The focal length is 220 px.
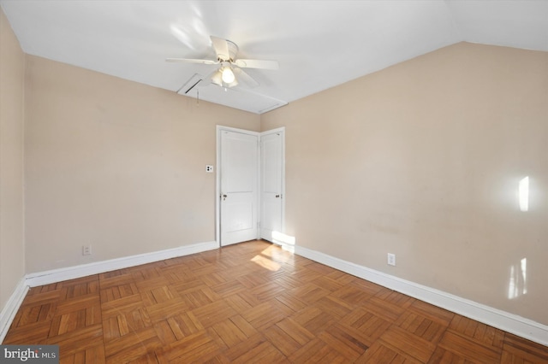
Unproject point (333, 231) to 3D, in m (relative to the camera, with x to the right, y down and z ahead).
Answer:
(0.82, 0.69, 3.02)

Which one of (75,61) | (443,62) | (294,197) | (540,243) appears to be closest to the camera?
(540,243)

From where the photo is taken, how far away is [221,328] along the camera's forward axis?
1789 mm

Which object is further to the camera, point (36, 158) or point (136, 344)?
point (36, 158)

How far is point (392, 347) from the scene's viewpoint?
63.1 inches

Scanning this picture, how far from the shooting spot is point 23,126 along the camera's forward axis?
228 cm

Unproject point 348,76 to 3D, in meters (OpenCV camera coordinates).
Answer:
(0.92, -1.31, 2.71)

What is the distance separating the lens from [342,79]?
279 centimetres

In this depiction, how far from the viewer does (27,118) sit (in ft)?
7.58

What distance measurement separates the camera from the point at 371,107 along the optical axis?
103 inches

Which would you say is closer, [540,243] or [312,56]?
[540,243]

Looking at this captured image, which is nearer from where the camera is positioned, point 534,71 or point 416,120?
point 534,71

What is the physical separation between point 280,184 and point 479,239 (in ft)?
8.53

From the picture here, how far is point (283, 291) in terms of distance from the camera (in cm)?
236

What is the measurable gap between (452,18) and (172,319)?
10.9 feet

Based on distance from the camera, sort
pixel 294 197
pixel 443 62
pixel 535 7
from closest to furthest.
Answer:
pixel 535 7 < pixel 443 62 < pixel 294 197

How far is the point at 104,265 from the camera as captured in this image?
274 cm

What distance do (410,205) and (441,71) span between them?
1334mm

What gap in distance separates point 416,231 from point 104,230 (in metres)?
3.63

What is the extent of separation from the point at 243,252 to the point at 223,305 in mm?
1446

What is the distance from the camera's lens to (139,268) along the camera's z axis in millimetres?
2893

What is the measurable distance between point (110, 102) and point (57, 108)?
0.51 metres

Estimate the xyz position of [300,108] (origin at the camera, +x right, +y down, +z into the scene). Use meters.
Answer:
(0.42, -1.16, 3.49)
